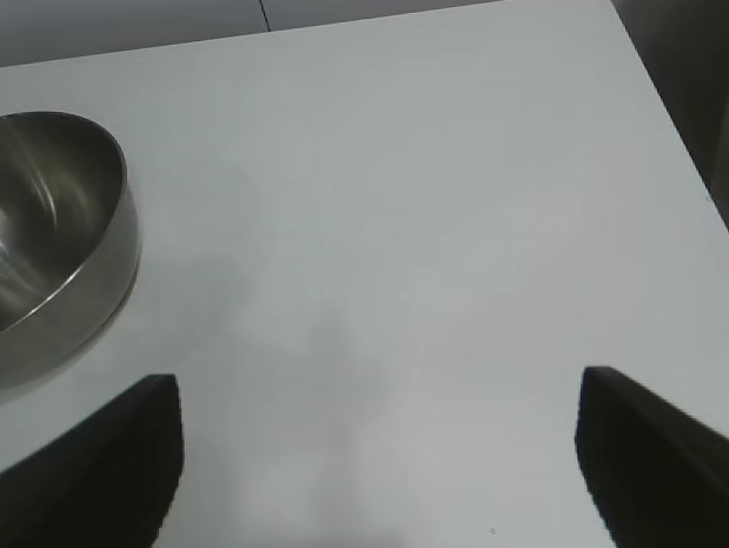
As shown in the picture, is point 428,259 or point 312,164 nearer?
point 428,259

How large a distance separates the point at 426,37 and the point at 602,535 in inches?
18.37

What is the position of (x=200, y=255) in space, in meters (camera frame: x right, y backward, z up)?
(-0.124, -0.459, 0.014)

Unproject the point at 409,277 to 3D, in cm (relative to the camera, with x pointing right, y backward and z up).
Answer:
(3.1, -42.0, -0.2)

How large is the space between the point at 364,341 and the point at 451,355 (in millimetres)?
57

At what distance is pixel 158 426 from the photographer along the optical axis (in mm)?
110

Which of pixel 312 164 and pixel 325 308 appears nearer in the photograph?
pixel 325 308

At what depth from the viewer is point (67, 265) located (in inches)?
18.42

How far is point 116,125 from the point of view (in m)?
0.572

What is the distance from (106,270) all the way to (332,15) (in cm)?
41.4

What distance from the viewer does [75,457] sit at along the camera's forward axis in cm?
8.8

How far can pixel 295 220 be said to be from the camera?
1.533 ft

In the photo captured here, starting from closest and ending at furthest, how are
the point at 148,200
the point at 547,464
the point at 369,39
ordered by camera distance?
the point at 547,464 < the point at 148,200 < the point at 369,39

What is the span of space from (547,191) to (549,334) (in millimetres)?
124

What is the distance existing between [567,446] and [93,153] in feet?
1.244

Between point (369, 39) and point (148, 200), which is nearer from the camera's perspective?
point (148, 200)

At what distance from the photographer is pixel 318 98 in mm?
556

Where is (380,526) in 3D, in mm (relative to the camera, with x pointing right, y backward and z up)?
(9, -321, -132)

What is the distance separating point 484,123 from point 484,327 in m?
0.200

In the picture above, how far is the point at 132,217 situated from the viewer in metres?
0.417

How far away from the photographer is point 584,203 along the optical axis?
43.8 cm

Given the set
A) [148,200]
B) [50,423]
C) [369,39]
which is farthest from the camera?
[369,39]

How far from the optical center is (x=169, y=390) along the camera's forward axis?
0.115m
